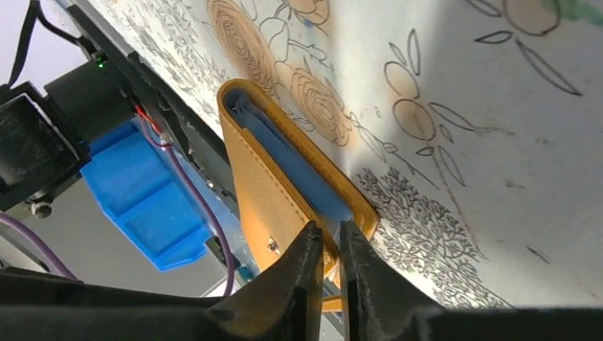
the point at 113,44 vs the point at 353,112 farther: point at 113,44
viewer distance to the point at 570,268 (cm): 8.6
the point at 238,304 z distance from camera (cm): 8.2
